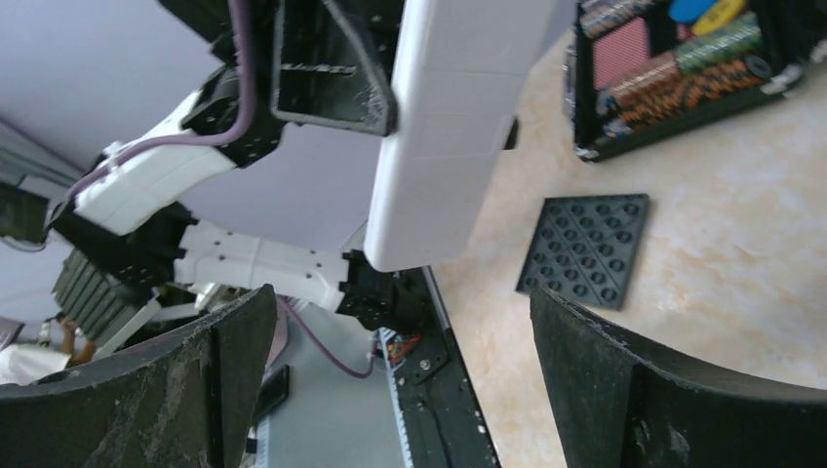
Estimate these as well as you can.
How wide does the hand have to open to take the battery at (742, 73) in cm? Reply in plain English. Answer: roughly 3.2 cm
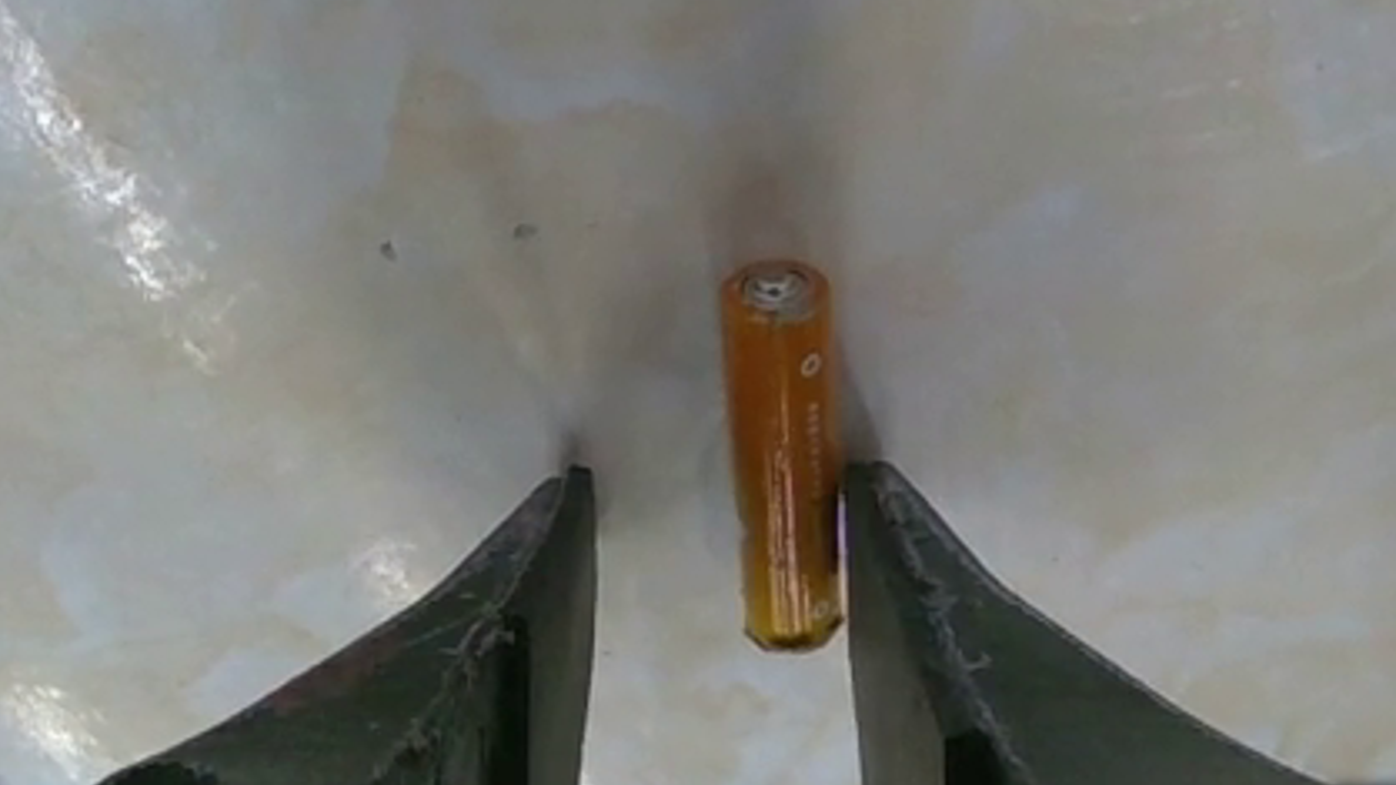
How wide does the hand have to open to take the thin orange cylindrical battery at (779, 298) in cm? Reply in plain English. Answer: roughly 1.1 cm
